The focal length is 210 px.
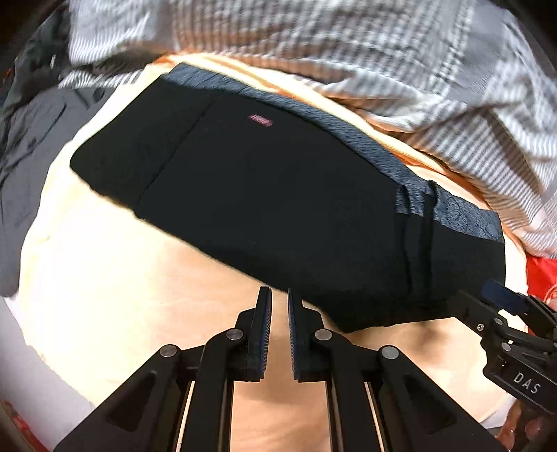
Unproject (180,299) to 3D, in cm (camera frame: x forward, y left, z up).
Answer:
(16.3, 8.5, -5.3)

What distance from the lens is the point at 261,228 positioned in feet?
0.60

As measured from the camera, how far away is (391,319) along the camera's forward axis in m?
0.19

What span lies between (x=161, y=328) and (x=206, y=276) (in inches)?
2.50

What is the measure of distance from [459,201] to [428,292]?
0.14m

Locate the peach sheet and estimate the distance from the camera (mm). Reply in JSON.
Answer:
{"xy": [122, 278], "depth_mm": 155}

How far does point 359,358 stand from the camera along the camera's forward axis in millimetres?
65

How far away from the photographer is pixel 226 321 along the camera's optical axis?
0.17 metres

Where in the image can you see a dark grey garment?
[31,167]

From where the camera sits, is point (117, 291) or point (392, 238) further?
point (392, 238)

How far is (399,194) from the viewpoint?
0.23m

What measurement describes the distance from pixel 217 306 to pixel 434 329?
0.26m

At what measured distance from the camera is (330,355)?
0.215 feet

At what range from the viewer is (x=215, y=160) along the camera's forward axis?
186 mm

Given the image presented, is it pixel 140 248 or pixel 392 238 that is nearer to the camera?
pixel 140 248

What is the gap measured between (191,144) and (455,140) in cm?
34.8

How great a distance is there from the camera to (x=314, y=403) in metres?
0.16

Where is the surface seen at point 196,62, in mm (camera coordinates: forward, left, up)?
(205, 115, 237)
